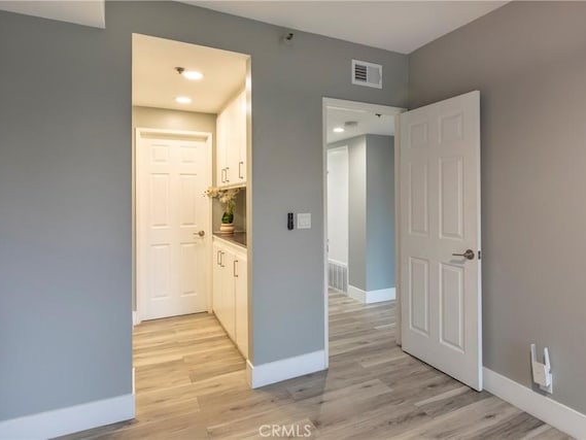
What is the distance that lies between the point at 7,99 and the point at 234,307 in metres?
2.14

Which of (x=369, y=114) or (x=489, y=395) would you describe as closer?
(x=489, y=395)

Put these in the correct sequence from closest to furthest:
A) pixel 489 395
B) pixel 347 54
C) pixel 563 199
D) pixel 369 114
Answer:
1. pixel 563 199
2. pixel 489 395
3. pixel 347 54
4. pixel 369 114

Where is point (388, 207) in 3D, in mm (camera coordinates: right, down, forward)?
(1365, -176, 4727)

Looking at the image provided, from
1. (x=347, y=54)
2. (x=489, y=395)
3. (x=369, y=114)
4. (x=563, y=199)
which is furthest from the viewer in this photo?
(x=369, y=114)

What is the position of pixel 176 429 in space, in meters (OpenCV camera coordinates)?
(-0.69, 1.24, 2.02)

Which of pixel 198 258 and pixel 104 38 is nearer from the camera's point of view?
pixel 104 38

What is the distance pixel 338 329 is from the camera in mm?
3634

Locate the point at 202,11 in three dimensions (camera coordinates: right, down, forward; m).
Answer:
(-0.60, -1.39, 2.27)

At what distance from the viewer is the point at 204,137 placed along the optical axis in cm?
418

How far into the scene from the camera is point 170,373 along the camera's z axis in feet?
8.92

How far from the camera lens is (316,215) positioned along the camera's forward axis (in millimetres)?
2657

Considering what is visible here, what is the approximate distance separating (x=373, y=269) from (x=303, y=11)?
330 cm

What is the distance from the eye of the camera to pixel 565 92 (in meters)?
1.88

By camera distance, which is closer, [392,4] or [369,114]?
[392,4]

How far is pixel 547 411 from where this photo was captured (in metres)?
1.99

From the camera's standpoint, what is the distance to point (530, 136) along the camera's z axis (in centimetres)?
206

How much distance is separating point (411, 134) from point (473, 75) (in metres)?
0.60

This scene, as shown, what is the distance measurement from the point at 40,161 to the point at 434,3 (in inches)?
104

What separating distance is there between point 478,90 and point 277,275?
2.00 meters

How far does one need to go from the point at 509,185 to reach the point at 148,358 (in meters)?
3.18

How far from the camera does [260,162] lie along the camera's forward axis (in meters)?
2.46

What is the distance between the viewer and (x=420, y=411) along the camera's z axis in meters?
2.14
